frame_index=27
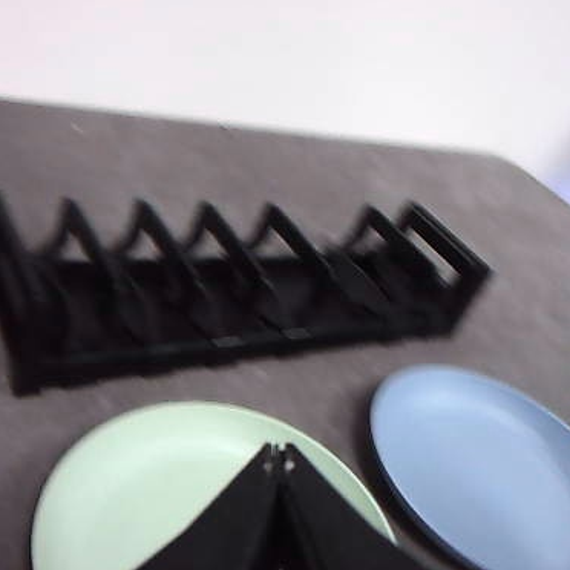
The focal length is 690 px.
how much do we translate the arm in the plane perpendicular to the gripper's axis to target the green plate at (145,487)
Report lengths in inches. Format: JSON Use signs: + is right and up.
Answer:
{"right_in": -3.0, "up_in": -6.2}
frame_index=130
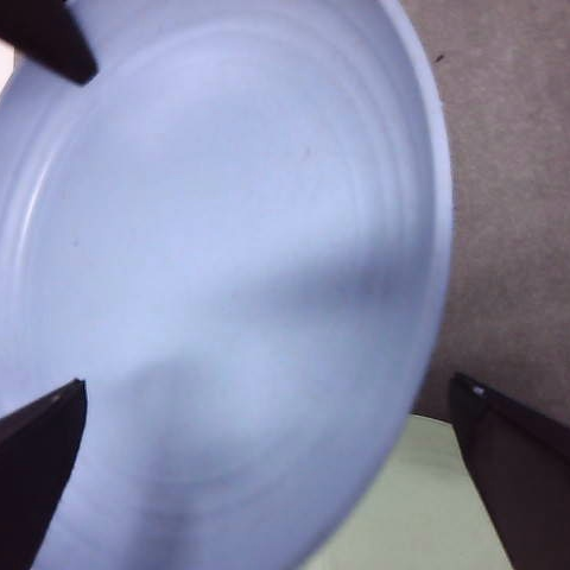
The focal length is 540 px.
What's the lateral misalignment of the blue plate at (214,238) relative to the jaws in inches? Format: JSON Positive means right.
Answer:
{"right_in": -0.8}
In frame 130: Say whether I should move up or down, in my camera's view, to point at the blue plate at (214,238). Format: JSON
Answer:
{"value": "up"}
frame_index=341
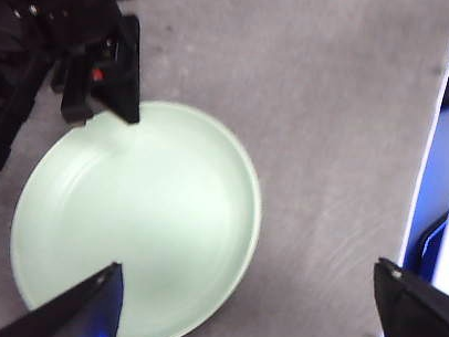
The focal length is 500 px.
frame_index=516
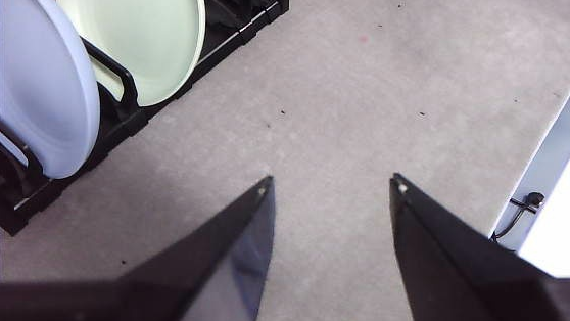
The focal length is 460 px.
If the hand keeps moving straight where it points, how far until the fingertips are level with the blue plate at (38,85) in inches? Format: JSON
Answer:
{"value_in": 11.6}
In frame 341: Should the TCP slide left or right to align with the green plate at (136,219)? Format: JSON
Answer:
{"value": "left"}
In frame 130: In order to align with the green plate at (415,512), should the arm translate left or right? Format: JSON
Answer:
{"value": "right"}
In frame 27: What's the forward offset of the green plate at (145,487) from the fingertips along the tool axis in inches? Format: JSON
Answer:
{"value_in": 9.1}
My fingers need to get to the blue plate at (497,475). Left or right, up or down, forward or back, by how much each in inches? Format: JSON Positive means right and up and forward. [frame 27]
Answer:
{"right_in": 6.4, "up_in": -8.5, "forward_in": 13.2}
